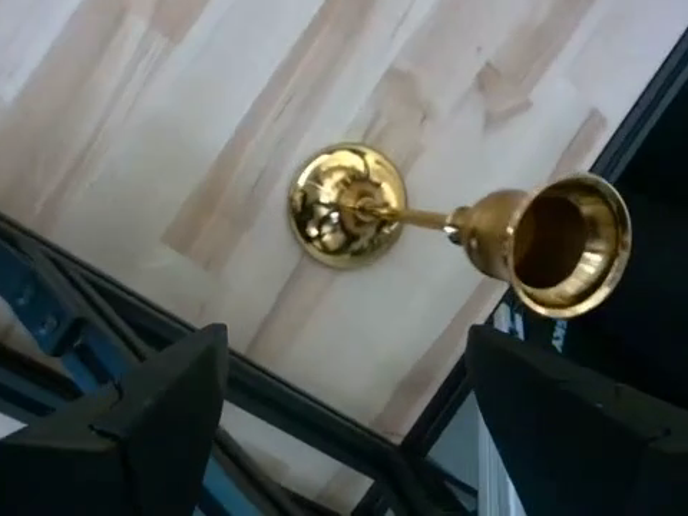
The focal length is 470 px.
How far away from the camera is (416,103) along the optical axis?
0.259 m

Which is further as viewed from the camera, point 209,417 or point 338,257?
point 338,257

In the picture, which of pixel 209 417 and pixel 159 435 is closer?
pixel 159 435

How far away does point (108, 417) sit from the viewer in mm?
60

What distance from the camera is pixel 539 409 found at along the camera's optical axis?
0.081 meters

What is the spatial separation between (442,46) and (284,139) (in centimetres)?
10.2

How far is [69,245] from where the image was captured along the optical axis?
214 millimetres

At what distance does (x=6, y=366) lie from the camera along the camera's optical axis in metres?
0.197

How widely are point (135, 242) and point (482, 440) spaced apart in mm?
201

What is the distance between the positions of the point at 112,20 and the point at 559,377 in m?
0.230

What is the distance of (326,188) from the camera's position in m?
0.240

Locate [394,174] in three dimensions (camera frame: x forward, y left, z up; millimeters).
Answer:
(256, -27, 46)

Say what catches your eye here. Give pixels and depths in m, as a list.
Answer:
- toppled brass holder (462, 228): 0.132 m

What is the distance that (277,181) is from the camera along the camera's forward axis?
0.242m

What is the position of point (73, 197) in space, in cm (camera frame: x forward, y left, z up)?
(21.1, 12.9, 2.9)

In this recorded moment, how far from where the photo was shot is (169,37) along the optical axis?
215 mm

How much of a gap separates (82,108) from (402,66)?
16.3cm

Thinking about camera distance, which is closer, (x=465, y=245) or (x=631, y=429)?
(x=631, y=429)
